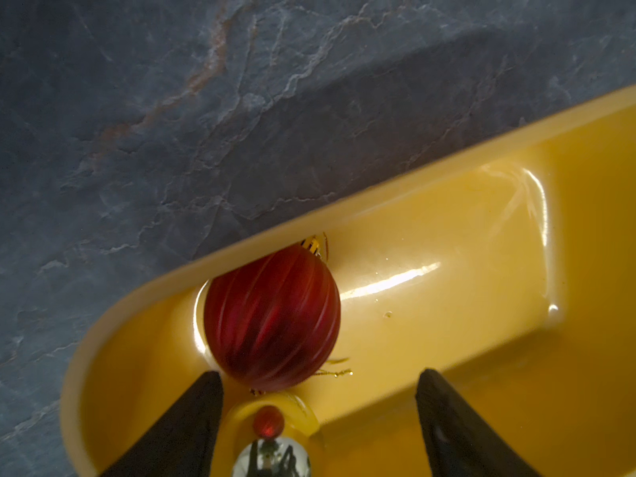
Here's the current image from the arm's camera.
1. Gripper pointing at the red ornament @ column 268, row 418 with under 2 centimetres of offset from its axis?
nope
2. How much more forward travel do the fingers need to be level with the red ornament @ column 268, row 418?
About 15 millimetres along the axis.
